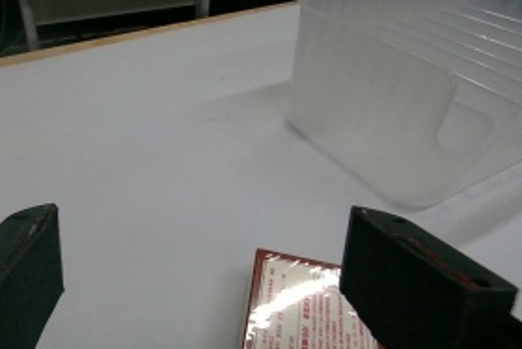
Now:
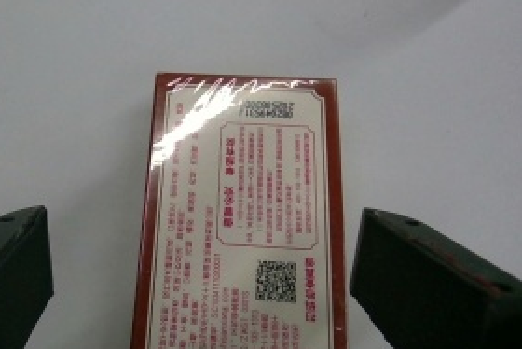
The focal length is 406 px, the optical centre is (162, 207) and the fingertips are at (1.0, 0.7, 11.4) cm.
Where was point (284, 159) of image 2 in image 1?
[344, 315]
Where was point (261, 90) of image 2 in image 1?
[328, 270]
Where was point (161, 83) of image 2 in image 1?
[260, 255]
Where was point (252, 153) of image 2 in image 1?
[322, 308]
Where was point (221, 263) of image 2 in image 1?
out of view
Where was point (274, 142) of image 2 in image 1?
[337, 304]
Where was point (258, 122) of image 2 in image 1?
[325, 289]
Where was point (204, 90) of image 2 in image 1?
[289, 264]
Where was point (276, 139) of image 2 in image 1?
[338, 302]
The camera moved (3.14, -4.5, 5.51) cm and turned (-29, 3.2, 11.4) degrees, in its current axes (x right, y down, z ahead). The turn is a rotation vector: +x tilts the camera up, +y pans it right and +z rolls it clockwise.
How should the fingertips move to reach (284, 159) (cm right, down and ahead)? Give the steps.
Match in image 1: (344, 315)
Lens distortion: small
Without the rotation = (344, 315) rotated by (29, -3.2, -11.4) degrees = (317, 70)
Shift in y = 70 - 159 = -89 px
Pixels from centre = 70 - 207 = -137 px
Depth = (focal length * move down - pixels from centre * move ahead) / shift = (406 * (-4.5) - (-137) * 5.51) / (-89) = (-1827 - (-754.87)) / (-89) = -1072.13 / (-89) = 12.0 cm
Right of the camera = (x - centre x) * depth / focal length = (284 - 162) * 12.0 / 406 = 3.6 cm
Down from the camera = (y - centre y) * depth / focal length = (159 - 207) * 12.0 / 406 = -1.4 cm
Offset = (right, down, depth) - fingertips = (3.6, -1.4, 12.0) - (1.0, 0.7, 11.4) = (2.6, -2.1, 0.6) cm
Between the fingers? no
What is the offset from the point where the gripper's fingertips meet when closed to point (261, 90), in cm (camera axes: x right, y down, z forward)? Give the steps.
Match in image 1: (328, 270)
Lens distortion: small
Without the rotation = (328, 270) rotated by (29, -3.2, -11.4) degrees = (301, 25)
Shift in y = 25 - 90 = -65 px
Pixels from centre = 25 - 207 = -182 px
Depth = (focal length * move down - pixels from centre * move ahead) / shift = (406 * (-4.5) - (-182) * 5.51) / (-65) = (-1827 - (-1002.82)) / (-65) = -824.18 / (-65) = 12.7 cm
Right of the camera = (x - centre x) * depth / focal length = (261 - 162) * 12.7 / 406 = 3.1 cm
Down from the camera = (y - centre y) * depth / focal length = (90 - 207) * 12.7 / 406 = -3.7 cm
Offset = (right, down, depth) - fingertips = (3.1, -3.7, 12.7) - (1.0, 0.7, 11.4) = (2.1, -4.4, 1.3) cm
Between the fingers? no
